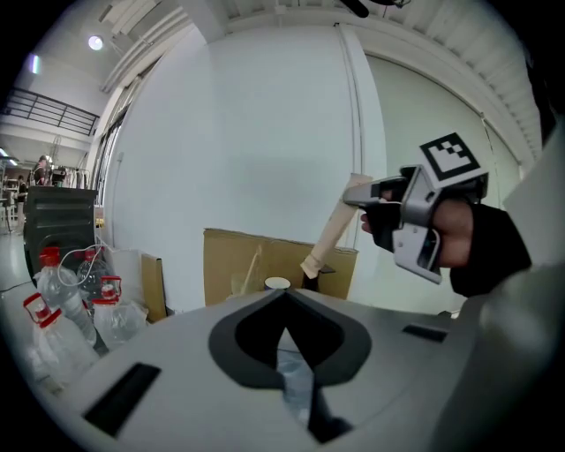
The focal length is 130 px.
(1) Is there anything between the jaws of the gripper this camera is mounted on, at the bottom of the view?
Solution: No, nothing is clearly held between the jaws at the bottom of the view.
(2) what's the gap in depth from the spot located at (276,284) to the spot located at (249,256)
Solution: approximately 13.6 cm
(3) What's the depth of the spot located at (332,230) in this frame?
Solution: approximately 23.3 cm
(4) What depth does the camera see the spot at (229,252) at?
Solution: approximately 50.2 cm
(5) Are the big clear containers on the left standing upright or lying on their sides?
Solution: Standing upright
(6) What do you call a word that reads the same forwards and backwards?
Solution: A palindrome
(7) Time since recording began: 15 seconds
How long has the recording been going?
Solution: 15 seconds
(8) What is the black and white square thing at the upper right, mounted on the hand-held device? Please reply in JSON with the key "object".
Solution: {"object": "fiducial marker"}
